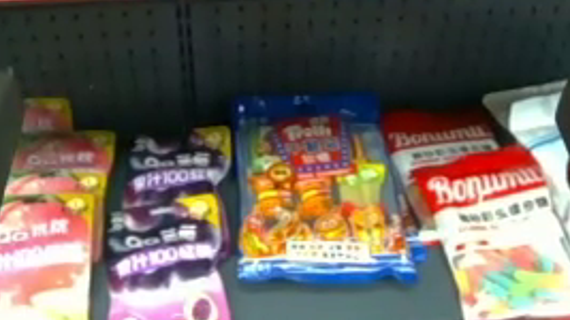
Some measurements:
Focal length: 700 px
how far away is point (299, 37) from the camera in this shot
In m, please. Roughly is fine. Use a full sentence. The camera is separated from point (299, 37) by 0.73 m.
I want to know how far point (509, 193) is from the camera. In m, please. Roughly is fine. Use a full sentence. The z-distance from the camera to point (509, 193) is 0.67 m.
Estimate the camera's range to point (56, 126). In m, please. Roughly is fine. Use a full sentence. Looking through the camera, point (56, 126) is about 0.76 m away.
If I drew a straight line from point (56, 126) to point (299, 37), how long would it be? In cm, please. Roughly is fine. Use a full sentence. As the crow flies, point (56, 126) to point (299, 37) is 29 cm.
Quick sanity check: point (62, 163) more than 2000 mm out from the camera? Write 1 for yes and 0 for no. 0
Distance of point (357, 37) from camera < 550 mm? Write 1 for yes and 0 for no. 0
